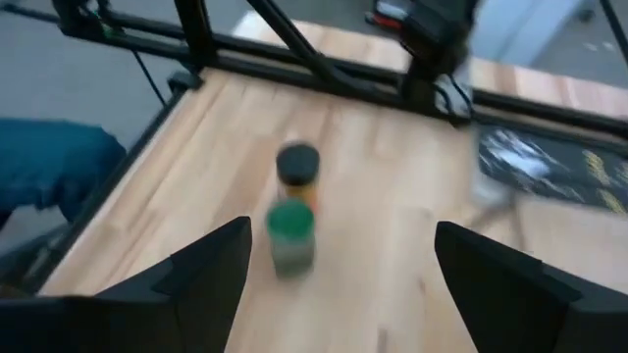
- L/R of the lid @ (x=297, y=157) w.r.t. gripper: Left.
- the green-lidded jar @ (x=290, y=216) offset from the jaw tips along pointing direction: 6.3 inches.
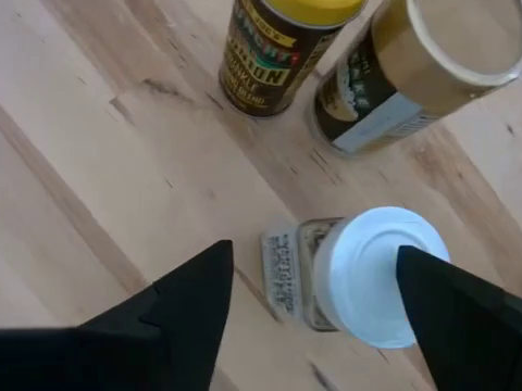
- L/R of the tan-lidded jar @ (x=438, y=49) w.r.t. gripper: Right.
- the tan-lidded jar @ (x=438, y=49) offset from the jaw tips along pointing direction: 1.6 inches.
